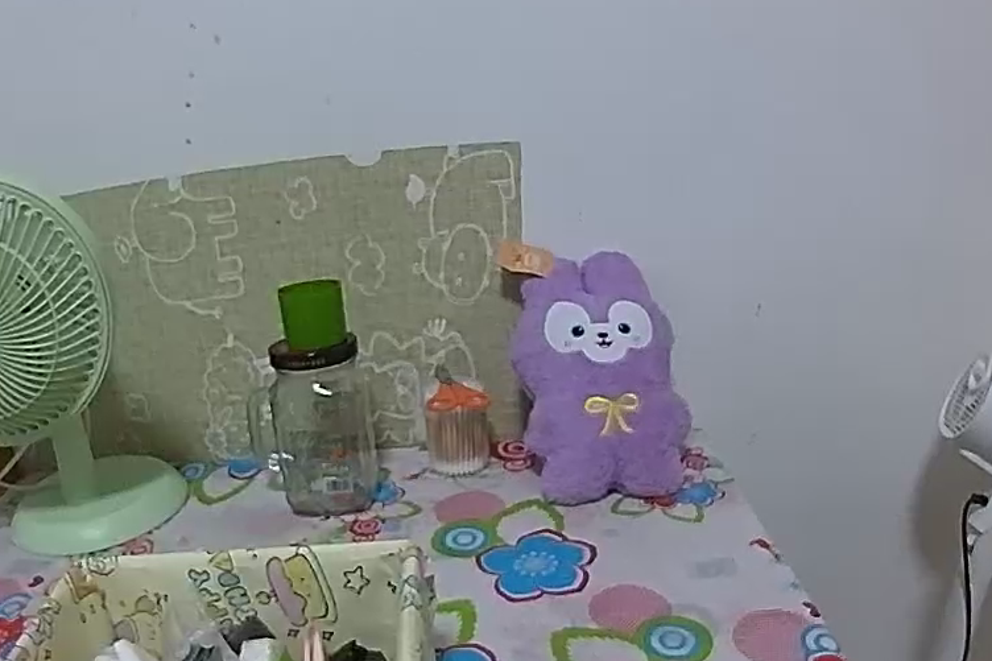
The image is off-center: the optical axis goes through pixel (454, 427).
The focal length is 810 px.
Relative to the camera, where is the purple plush bunny? Axes are x right, y up, z forward; units are inches.
Answer:
4.8, 2.1, 25.6
